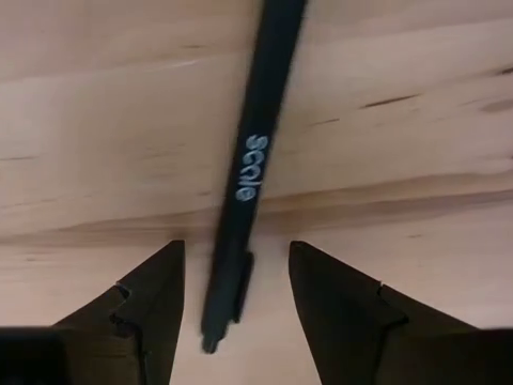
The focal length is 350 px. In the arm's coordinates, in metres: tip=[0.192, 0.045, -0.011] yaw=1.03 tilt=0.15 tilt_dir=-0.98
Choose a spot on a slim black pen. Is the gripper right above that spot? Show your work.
Slim black pen: at (243, 183)
Going straight down, the gripper lands at: (242, 254)
Gap right in the image ~ -0.001 m
Gap up in the image ~ 0.025 m
Image right, in the arm's axes = (cos(yaw), sin(yaw)) = (cos(1.03), sin(1.03)) = (0.515, 0.857)
Image up, in the arm's axes = (-sin(yaw), cos(yaw)) = (-0.857, 0.515)
Move = gap right * image right + gap up * image up = -0.001 * (0.515, 0.857) + 0.025 * (-0.857, 0.515) = (-0.022, 0.012) m
New position = tip + move = (0.192, 0.045) + (-0.022, 0.012) = (0.170, 0.057) m
Distance to move = sqrt((-0.022)**2 + 0.012**2) = 0.025 m
Lined up (within 0.02 m)? 0.025 >= 0.02, so no
